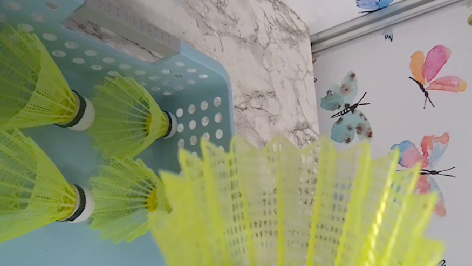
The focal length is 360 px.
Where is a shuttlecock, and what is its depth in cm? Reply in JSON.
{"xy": [12, 193], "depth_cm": 21.3}
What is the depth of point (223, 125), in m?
0.342
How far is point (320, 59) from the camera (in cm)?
83.9
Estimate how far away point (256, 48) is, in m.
0.577
